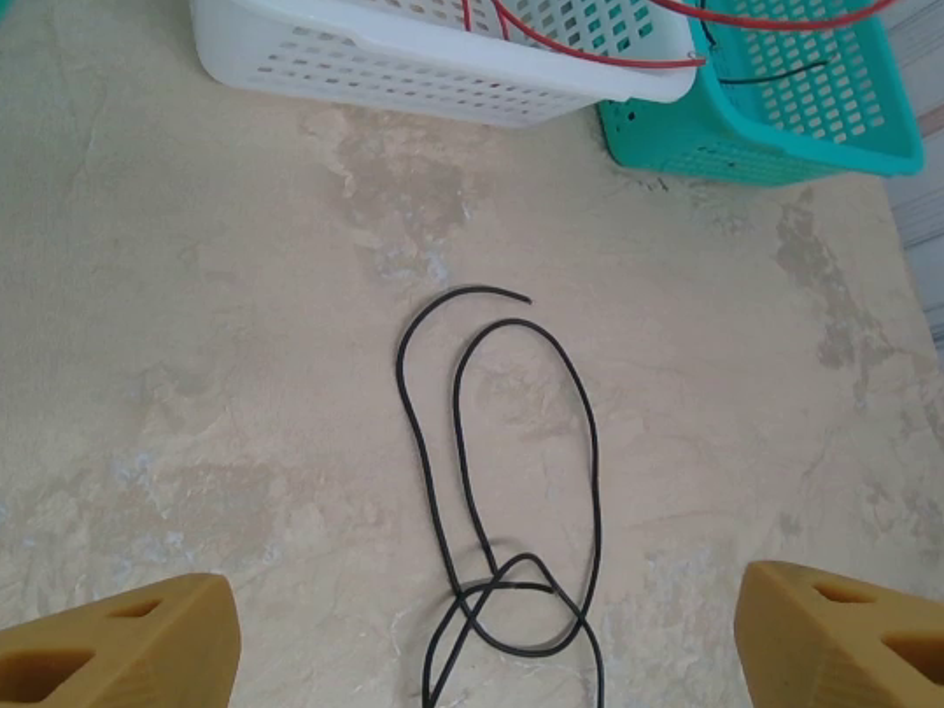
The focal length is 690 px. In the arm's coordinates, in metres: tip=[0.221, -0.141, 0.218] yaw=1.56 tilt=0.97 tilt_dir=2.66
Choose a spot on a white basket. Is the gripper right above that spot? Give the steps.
White basket: at (379, 42)
Where the gripper would land: (173, 598)
Offset right in the picture ≈ 0.018 m
Offset up in the picture ≈ 0.187 m
Picture right, in the arm's axes = (cos(yaw), sin(yaw)) = (cos(1.56), sin(1.56)) = (0.011, 1.000)
Picture up, in the arm's axes = (-sin(yaw), cos(yaw)) = (-1.000, 0.011)
Move = offset right × picture right + offset up × picture up = 0.018 × (0.011, 1.000) + 0.187 × (-1.000, 0.011) = (-0.187, 0.020) m
Goal = tip + move = (0.221, -0.141) + (-0.187, 0.020) = (0.034, -0.121) m
Distance to move = √((-0.187)² + 0.020²) = 0.188 m
Lined up (within 0.02 m)? 0.188 ≥ 0.02, so no
